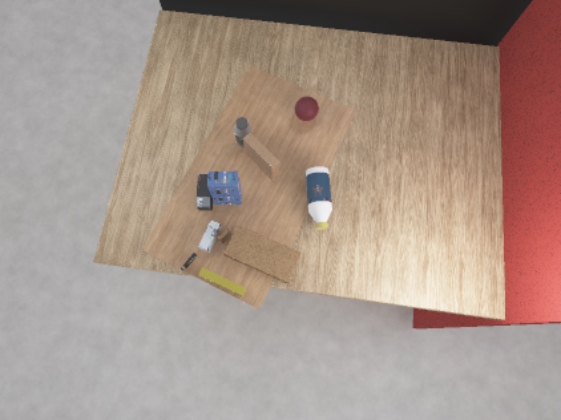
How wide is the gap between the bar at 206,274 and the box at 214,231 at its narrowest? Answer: 0.042 metres
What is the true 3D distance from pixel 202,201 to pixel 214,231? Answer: 0.086 metres
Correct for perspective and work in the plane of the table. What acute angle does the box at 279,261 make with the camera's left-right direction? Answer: 24°
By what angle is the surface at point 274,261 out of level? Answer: 0°
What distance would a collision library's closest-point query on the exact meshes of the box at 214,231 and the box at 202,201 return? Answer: 0.034 metres
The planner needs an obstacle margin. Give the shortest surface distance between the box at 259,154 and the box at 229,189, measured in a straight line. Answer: 0.081 metres
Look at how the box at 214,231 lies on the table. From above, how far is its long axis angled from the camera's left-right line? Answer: 67°
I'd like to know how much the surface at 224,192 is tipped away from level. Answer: 89°
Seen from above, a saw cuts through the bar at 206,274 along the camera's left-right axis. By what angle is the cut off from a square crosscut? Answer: 69°
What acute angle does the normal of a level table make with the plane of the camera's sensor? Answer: 73°
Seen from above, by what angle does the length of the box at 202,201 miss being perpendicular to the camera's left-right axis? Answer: 5°
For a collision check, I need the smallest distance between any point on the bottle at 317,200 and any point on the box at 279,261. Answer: 0.072 metres
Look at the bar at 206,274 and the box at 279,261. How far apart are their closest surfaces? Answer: 0.052 metres
